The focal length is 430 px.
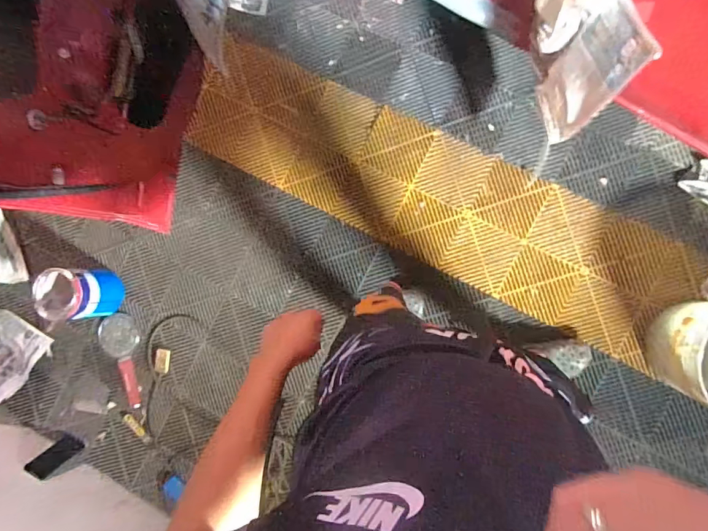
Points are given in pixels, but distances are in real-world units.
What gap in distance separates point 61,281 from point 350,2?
3.996 ft

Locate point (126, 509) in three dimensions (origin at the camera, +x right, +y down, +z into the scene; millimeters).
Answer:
(-678, 728, 1280)

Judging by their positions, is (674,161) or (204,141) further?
(204,141)

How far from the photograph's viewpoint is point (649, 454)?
1.187 meters

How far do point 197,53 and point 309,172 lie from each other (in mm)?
494

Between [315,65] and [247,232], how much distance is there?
0.577 m

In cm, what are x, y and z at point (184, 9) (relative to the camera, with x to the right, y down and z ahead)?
(-36.8, -55.6, 94.3)

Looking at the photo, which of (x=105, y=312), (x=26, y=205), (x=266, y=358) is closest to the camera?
(x=266, y=358)

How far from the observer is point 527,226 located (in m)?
1.305

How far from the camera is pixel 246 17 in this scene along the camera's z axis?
1354 mm

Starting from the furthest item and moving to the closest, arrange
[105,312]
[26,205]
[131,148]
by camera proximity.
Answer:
[105,312]
[131,148]
[26,205]

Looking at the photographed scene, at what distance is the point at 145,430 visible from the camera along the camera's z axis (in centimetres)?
139.2

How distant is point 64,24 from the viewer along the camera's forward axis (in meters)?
0.723

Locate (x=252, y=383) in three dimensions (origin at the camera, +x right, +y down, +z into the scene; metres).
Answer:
(-0.124, 0.146, 0.526)

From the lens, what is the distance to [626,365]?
1.230 m

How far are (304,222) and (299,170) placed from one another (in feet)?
0.564

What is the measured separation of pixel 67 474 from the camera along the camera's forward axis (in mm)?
1326

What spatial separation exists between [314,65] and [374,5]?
25.5cm

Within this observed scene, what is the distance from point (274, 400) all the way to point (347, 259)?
878 millimetres

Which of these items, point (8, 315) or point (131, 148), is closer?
point (131, 148)

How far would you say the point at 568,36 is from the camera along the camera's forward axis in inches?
30.27

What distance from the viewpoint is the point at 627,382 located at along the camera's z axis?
1.222m

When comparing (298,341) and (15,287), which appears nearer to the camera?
(298,341)
